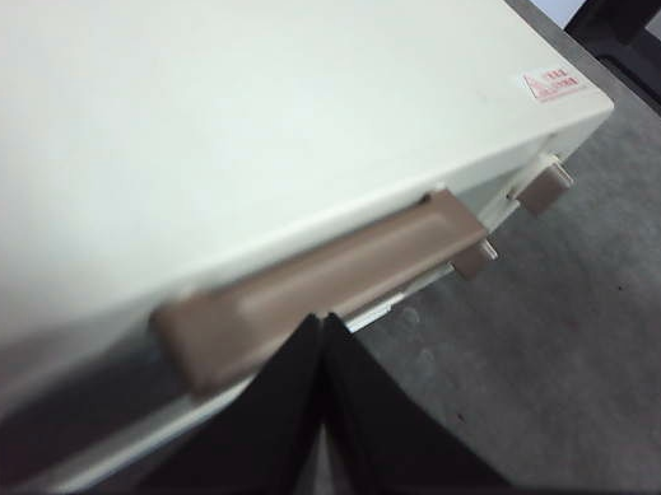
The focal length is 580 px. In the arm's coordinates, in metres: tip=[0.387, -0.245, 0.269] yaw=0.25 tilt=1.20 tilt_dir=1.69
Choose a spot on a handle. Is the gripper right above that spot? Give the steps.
Handle: pixel (315, 298)
Where the gripper would land: (285, 403)
Offset right in the image ≈ 0.011 m
Offset up in the image ≈ 0.042 m
Image right, in the arm's axes = (cos(yaw), sin(yaw)) = (cos(0.25), sin(0.25)) = (0.969, 0.247)
Image up, in the arm's axes = (-sin(yaw), cos(yaw)) = (-0.247, 0.969)
Move = offset right × image right + offset up × image up = 0.011 × (0.969, 0.247) + 0.042 × (-0.247, 0.969) = (0.000, 0.043) m
Goal = tip + move = (0.387, -0.245) + (0.000, 0.043) = (0.387, -0.202) m
Distance to move = √(0.000² + 0.043²) = 0.043 m
Lined up (within 0.02 m)? 0.043 ≥ 0.02, so no
